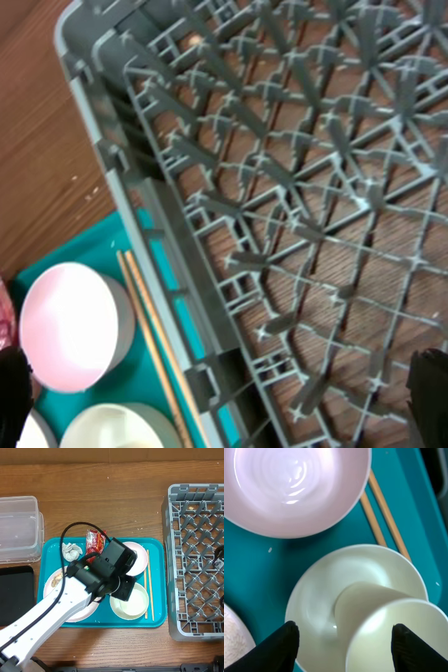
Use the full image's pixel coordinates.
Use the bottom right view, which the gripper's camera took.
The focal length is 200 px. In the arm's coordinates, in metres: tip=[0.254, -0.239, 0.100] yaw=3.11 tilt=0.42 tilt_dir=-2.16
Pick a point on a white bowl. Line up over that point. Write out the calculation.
White bowl: at (313, 596)
Going straight down, the gripper lands at: (321, 587)
Offset right in the image ≈ -0.007 m
Offset up in the image ≈ -0.007 m
Image right, in the arm's axes = (cos(yaw), sin(yaw)) = (cos(3.11), sin(3.11)) = (-1.000, 0.032)
Image up, in the arm's axes = (-sin(yaw), cos(yaw)) = (-0.032, -1.000)
Move = offset right × image right + offset up × image up = -0.007 × (-1.000, 0.032) + (-0.007) × (-0.032, -1.000) = (0.007, 0.007) m
Goal = tip + move = (0.254, -0.239) + (0.007, 0.007) = (0.261, -0.232) m
Length of the move = √(0.007² + 0.007²) = 0.010 m
Lined up before moving (within 0.02 m)? 0.010 < 0.02, so yes
